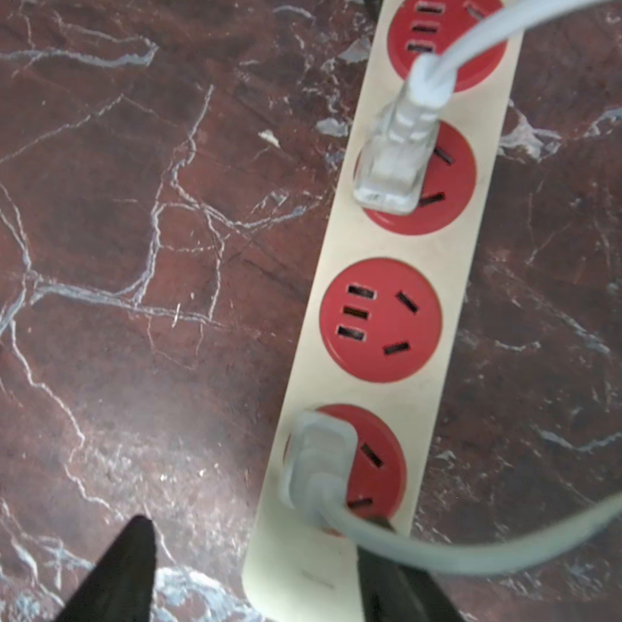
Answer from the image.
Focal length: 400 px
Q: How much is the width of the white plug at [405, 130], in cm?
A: 1.7 cm
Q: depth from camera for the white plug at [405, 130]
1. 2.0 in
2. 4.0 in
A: 2
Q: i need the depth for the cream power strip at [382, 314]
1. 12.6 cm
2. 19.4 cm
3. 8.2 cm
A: 1
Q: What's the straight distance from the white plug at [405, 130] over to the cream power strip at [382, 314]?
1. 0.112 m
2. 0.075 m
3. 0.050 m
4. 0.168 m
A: 3
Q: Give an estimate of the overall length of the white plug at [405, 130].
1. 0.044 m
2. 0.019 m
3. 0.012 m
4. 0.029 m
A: 1
